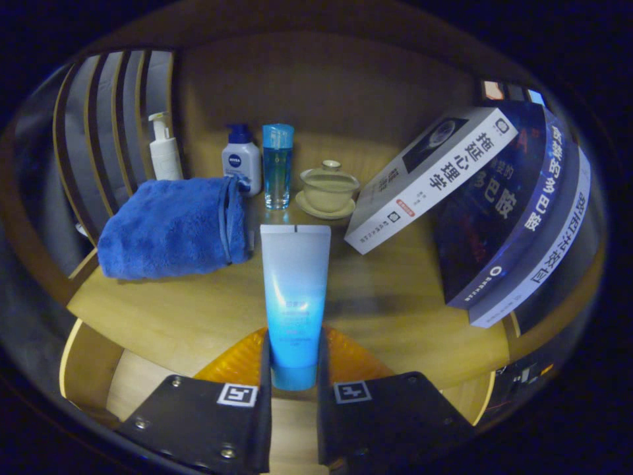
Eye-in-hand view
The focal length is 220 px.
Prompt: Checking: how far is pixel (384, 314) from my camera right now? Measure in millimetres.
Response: 189 mm

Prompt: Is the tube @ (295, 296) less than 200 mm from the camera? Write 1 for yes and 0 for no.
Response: 1

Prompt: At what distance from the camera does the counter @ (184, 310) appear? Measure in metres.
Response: 0.160 m

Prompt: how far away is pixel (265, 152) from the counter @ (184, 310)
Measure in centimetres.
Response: 23.2 cm

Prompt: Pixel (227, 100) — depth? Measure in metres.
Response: 0.263 m

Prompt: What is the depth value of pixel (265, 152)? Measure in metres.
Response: 0.255 m

